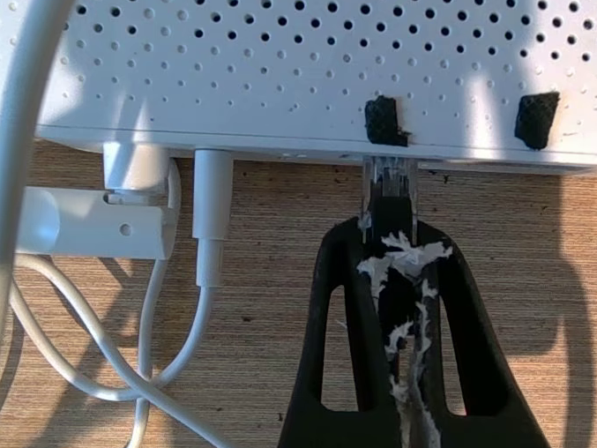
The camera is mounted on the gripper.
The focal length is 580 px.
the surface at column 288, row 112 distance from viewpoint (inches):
4.3
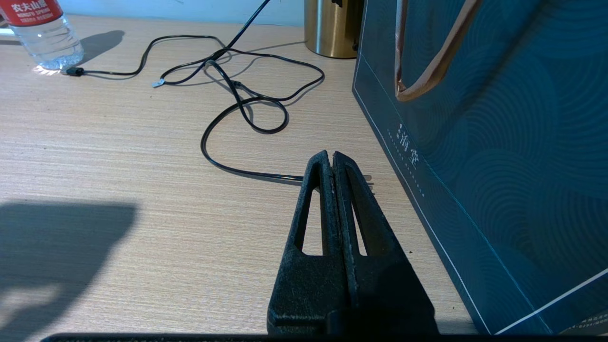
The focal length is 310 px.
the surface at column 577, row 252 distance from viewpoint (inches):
5.5
